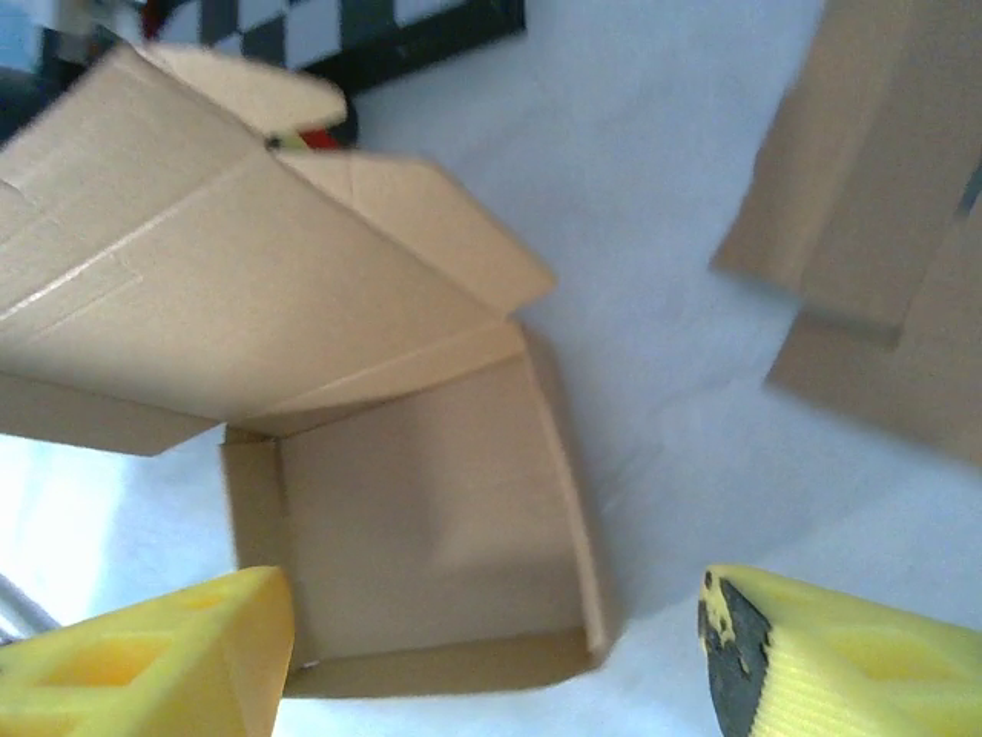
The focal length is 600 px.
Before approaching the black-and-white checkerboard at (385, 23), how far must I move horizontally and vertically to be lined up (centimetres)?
Left: 5.6 centimeters and up: 9.8 centimeters
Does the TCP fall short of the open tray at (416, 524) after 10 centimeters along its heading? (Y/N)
Y
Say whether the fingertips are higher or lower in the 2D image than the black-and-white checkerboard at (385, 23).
Lower
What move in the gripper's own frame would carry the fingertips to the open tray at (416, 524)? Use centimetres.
Left: 4.0 centimeters, down: 15.2 centimeters and forward: 19.5 centimeters
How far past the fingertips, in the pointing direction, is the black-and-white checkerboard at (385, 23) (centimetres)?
30.4 centimeters
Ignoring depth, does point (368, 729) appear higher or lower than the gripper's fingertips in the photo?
Lower
